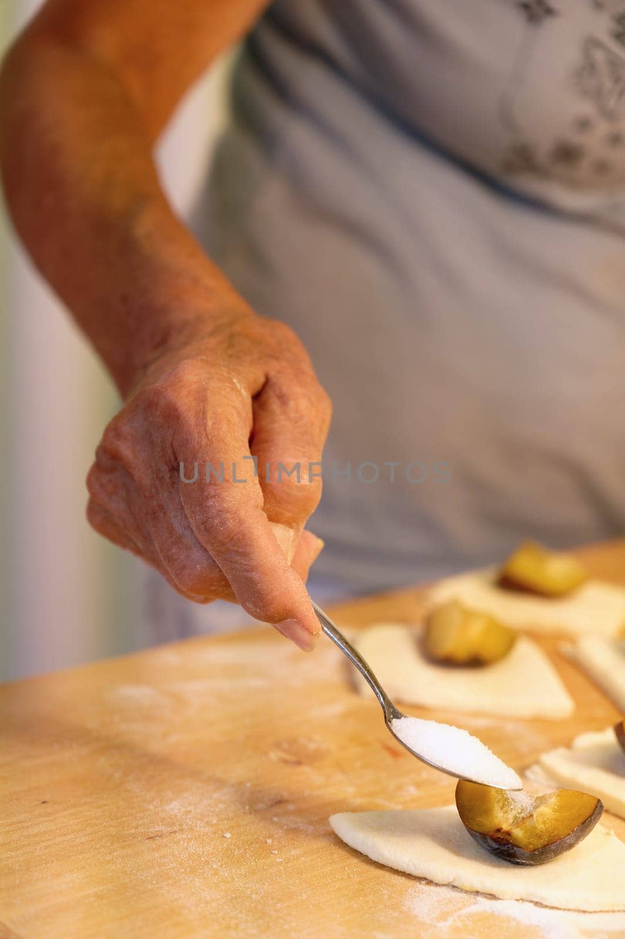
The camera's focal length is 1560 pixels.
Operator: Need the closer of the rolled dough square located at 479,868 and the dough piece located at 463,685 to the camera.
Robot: The rolled dough square.
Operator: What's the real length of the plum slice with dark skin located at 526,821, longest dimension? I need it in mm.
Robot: Estimated 38 millimeters.
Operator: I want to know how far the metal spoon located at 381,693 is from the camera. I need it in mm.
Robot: I'd estimate 457 millimeters.
